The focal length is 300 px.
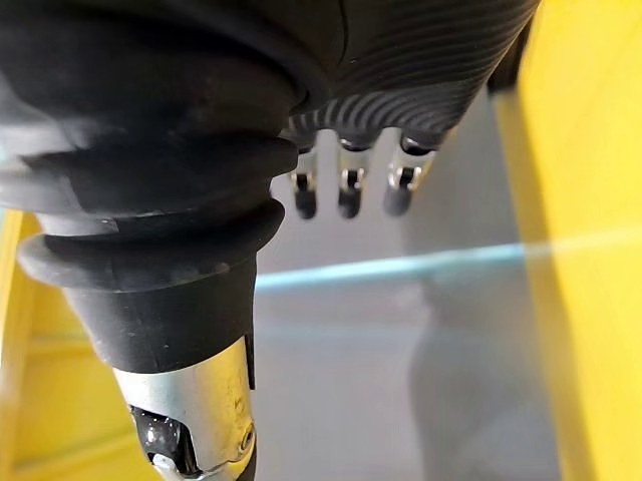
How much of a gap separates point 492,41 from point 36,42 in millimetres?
84

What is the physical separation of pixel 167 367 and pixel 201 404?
14mm

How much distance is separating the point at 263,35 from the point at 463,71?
0.184ft

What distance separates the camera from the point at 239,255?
0.063 metres

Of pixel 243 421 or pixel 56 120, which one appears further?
pixel 243 421

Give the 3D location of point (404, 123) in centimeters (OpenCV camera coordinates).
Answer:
(3.0, -4.2, 9.9)

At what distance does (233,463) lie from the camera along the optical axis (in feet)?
0.278

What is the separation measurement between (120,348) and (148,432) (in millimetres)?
25

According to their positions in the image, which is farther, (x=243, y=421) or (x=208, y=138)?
(x=243, y=421)

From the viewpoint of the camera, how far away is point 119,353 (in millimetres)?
66

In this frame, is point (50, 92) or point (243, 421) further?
point (243, 421)

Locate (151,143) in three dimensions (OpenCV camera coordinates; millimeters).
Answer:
(-25, -17, 46)

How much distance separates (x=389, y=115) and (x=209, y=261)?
7.1cm

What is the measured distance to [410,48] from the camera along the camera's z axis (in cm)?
6.7

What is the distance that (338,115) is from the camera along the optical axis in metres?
0.090

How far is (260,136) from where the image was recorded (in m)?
0.061

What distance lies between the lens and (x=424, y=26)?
63mm

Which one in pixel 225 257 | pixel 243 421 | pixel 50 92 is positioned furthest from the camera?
pixel 243 421

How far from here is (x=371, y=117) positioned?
9.3 centimetres

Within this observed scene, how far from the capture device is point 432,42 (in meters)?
0.066

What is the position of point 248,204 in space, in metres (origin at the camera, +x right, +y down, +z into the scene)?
(-0.014, -0.010, 0.065)

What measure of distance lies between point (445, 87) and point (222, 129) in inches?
2.53

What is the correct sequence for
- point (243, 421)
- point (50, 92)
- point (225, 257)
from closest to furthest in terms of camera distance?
point (50, 92), point (225, 257), point (243, 421)
